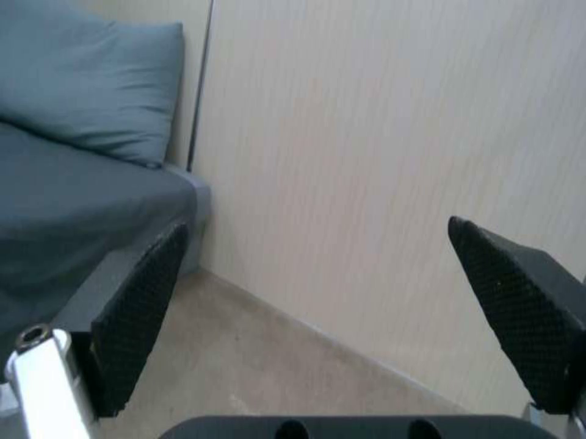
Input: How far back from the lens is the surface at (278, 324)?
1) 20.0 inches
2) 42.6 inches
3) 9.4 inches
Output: 2
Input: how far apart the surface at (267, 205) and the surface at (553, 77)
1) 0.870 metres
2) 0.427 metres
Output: 1
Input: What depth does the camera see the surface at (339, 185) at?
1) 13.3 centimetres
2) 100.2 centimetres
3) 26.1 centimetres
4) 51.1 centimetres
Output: 2
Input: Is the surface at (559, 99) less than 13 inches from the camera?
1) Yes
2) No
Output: 2
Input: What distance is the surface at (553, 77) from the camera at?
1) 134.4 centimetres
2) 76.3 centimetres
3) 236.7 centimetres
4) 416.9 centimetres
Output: 2
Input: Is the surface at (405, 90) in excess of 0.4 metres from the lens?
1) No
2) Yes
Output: 2
